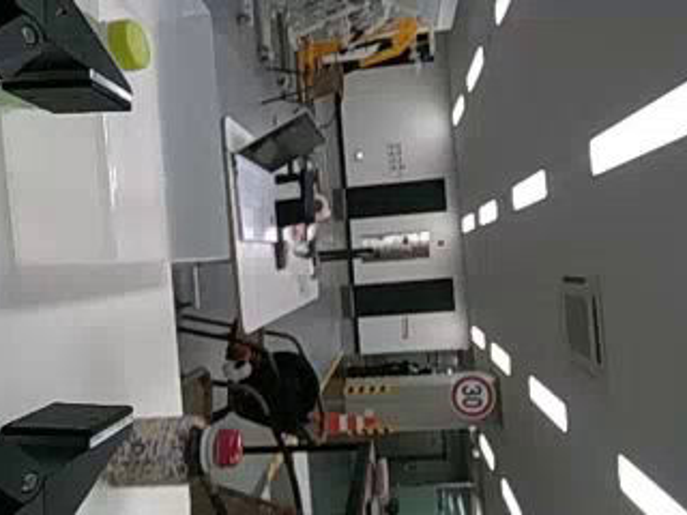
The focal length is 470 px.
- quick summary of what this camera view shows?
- A sideways view of a lab or workshop with gripper fingers over a white table, a laptop on another table, chairs, a round 30 sign and ceiling lights.
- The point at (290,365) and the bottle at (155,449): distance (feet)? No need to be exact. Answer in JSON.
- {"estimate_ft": 5}
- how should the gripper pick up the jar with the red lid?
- Grip around the sides, keep it upright
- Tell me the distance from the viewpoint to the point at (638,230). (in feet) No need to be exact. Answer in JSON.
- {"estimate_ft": 10}
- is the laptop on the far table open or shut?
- The laptop is open.
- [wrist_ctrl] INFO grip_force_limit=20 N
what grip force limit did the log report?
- The log reported a grip force limit of 20 N.
